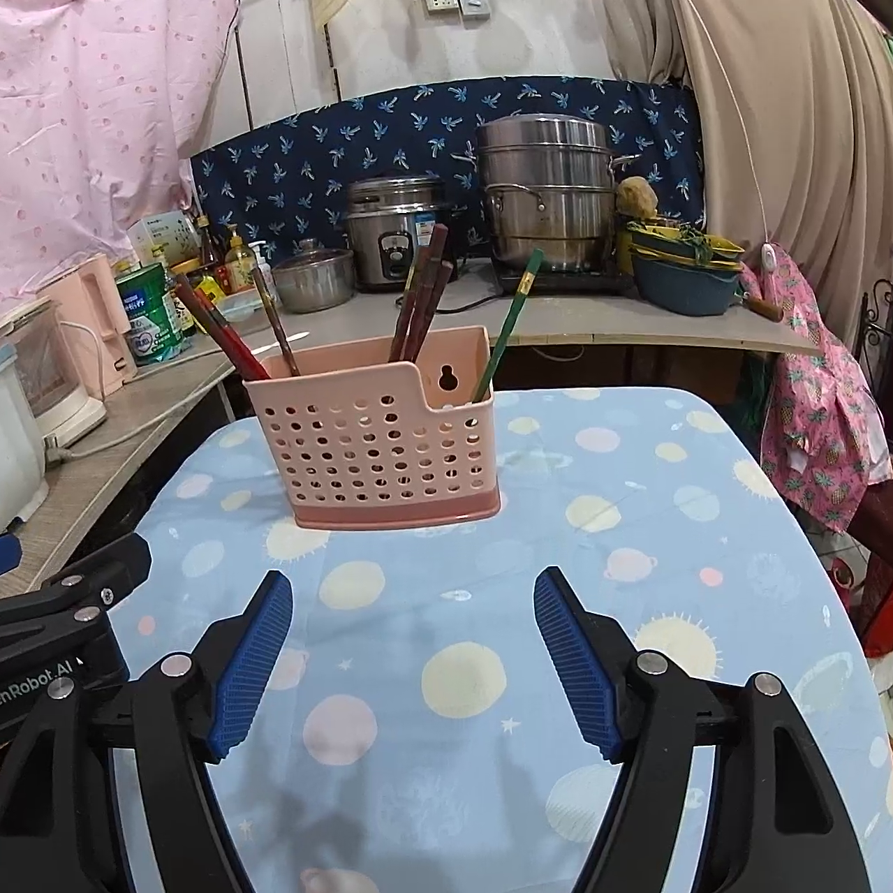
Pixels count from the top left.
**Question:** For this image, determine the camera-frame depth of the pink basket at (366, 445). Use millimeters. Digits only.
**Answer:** 324

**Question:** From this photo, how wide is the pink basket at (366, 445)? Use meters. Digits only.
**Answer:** 0.18

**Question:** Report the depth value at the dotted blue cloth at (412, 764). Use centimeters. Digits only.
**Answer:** 20

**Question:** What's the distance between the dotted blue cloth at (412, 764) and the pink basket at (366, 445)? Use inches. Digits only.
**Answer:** 9

